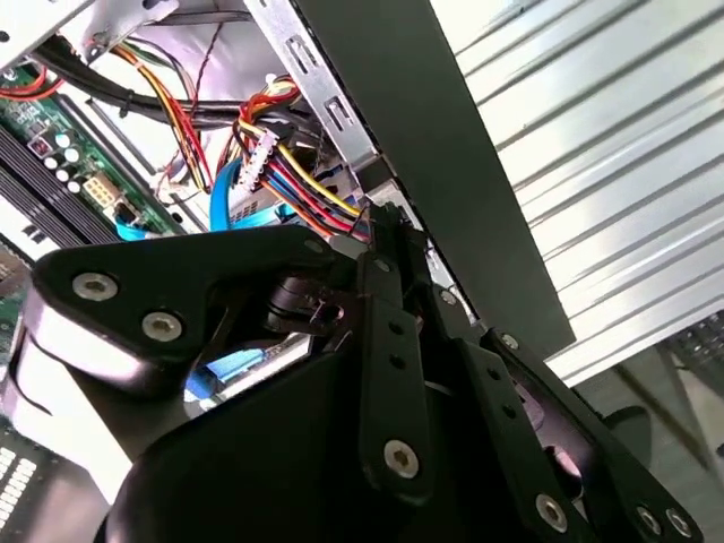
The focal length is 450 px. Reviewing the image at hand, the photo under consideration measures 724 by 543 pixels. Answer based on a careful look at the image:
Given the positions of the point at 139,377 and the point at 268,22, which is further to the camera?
the point at 268,22

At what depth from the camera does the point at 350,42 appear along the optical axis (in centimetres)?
13.8

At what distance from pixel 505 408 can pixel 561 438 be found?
0.086 feet

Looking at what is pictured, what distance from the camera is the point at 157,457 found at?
0.185 feet

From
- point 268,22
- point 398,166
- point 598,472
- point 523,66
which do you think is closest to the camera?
point 598,472

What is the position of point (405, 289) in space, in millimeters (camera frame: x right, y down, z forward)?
(13, 6, 131)

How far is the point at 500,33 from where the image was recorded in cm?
30.5

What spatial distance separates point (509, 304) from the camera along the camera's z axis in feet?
0.654

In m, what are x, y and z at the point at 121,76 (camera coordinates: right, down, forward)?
(-0.150, -0.121, 0.279)

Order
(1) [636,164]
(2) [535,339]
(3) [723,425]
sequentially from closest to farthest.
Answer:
(2) [535,339]
(1) [636,164]
(3) [723,425]

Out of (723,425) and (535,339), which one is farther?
(723,425)

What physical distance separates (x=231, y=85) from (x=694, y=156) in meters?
0.376

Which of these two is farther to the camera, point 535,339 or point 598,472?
point 535,339

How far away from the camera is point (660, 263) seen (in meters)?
0.424

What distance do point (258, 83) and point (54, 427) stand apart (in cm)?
26.3

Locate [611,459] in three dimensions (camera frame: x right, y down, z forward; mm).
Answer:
(51, 39, 90)

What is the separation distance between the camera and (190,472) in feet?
0.183

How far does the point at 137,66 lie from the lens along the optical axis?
23.0 cm

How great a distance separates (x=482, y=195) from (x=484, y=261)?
0.030m

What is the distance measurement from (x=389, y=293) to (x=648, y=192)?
0.375 meters

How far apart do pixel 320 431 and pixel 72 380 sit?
0.038 meters

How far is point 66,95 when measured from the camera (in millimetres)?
277

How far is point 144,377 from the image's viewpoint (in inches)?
2.58
